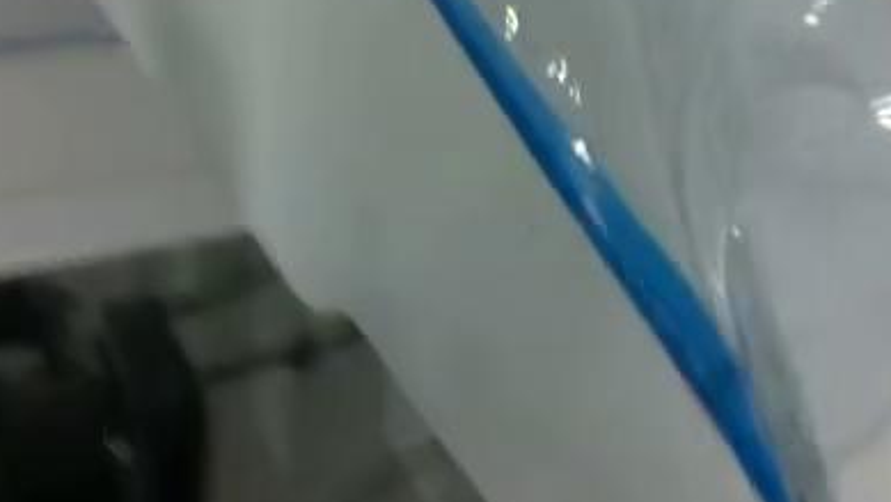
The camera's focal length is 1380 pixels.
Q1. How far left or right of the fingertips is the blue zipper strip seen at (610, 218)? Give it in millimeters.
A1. 34 millimeters to the right.

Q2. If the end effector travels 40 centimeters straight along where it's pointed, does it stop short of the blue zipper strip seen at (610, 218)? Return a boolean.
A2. False

